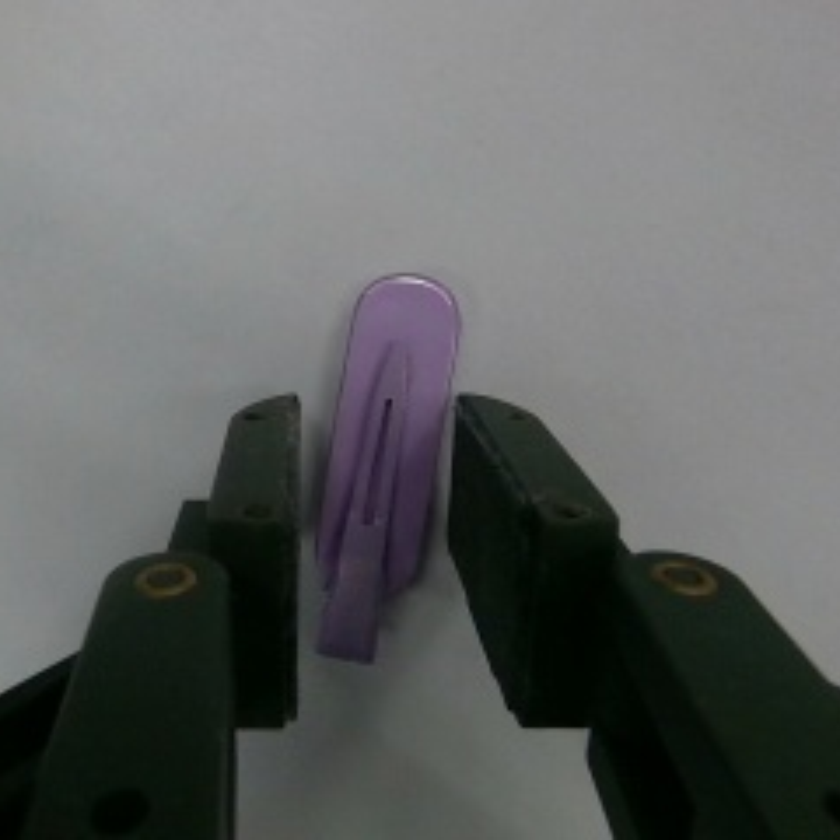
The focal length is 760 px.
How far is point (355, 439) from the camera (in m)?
0.100
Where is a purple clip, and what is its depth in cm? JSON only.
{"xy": [386, 467], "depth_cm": 10.1}
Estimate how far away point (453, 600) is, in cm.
11.2
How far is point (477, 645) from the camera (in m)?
0.112
